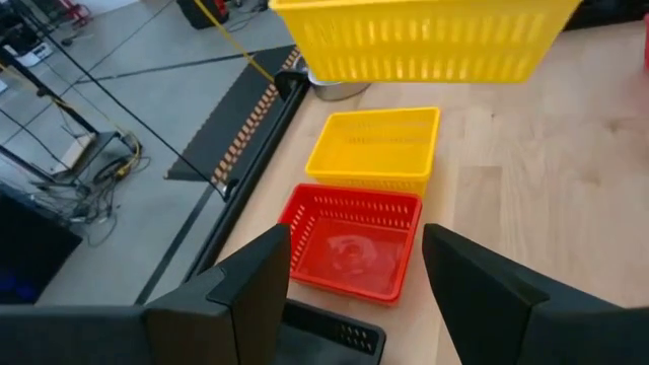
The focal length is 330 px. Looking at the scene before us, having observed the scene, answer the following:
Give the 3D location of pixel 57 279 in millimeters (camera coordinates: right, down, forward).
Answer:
(-1640, 569, 1975)

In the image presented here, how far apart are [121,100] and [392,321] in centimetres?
396.7

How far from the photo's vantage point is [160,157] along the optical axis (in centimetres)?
247.9

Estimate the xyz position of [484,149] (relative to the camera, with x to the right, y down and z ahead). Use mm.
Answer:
(200, -46, 418)

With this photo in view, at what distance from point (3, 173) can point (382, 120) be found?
3.304m

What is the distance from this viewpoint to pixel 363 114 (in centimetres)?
44.4

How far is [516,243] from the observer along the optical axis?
33.0 centimetres

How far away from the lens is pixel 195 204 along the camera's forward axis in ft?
6.520

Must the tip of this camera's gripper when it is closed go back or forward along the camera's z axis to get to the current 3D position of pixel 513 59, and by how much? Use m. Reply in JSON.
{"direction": "forward", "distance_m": 0.059}

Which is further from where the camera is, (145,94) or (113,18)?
(113,18)

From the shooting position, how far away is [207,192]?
2018 millimetres

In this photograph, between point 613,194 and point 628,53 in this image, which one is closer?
point 613,194

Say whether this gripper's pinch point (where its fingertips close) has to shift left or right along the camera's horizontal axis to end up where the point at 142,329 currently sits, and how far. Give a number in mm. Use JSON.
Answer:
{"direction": "left", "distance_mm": 30}

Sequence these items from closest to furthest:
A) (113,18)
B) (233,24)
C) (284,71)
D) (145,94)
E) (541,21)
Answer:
(541,21) < (284,71) < (145,94) < (233,24) < (113,18)

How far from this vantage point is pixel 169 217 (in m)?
1.981

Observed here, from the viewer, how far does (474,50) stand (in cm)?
16.9

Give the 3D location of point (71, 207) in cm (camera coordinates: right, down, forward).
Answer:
(-186.1, 15.8, 236.6)

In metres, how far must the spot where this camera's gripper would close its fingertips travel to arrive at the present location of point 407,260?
0.198

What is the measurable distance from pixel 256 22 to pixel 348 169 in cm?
363.8

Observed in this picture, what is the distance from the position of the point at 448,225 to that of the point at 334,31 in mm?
265

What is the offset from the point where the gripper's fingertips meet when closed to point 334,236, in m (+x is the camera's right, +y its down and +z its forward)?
(-0.002, 0.043, 0.293)

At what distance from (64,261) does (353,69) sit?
2564 millimetres

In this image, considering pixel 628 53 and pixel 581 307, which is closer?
pixel 581 307

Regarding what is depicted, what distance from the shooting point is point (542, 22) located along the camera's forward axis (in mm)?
150

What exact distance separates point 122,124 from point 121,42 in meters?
2.271

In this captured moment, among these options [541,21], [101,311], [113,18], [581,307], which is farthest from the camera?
[113,18]

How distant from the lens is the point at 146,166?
247.8 centimetres
